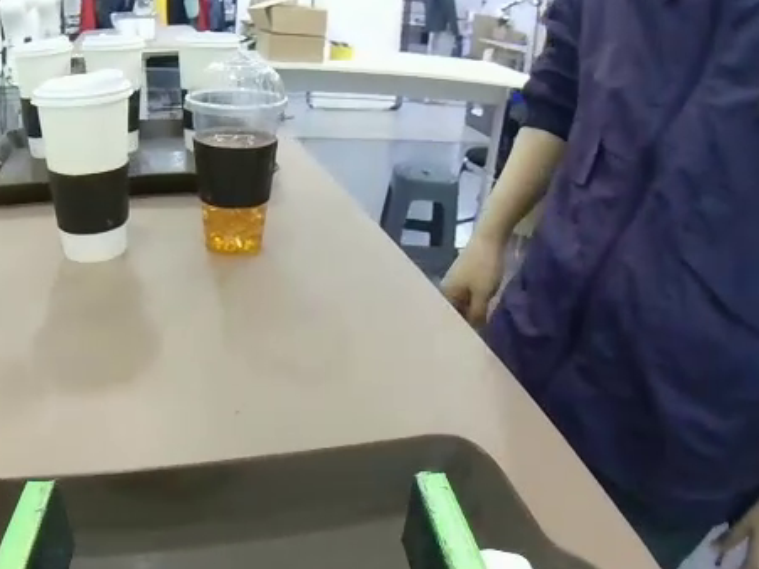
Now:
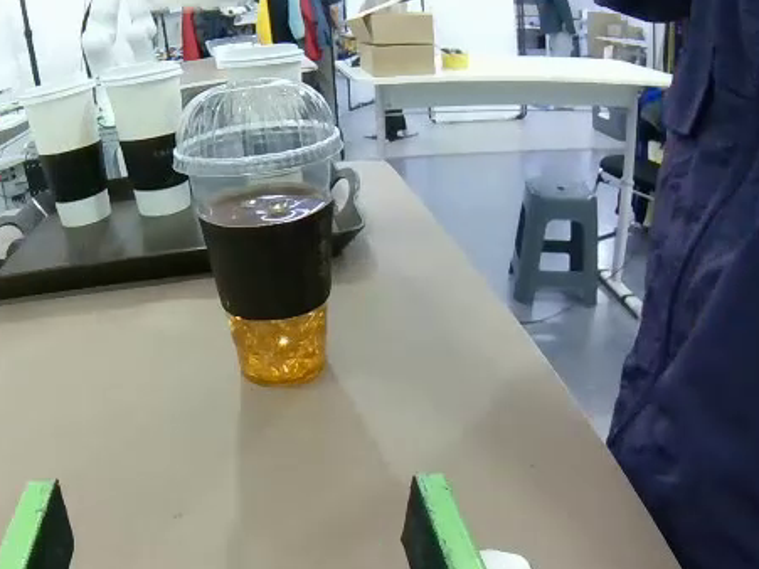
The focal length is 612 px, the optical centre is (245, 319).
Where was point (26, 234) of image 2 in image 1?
[2, 161]
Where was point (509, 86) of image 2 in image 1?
[389, 79]
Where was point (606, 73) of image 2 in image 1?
[483, 74]
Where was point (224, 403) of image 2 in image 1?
[197, 262]
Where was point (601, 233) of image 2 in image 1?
[461, 216]
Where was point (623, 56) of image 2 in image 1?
[503, 59]
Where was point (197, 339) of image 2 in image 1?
[168, 230]
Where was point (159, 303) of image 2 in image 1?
[133, 209]
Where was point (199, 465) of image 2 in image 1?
[190, 291]
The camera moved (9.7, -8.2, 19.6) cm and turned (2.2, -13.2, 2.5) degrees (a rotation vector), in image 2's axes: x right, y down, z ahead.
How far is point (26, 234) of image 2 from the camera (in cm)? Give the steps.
Match in image 1: (2, 161)
Lens distortion: too large to triangulate
Depth by eye ≈ 69.7 cm
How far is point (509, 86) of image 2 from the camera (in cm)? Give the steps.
Match in image 1: (389, 79)
Lens distortion: too large to triangulate
Depth by eye ≈ 158.8 cm
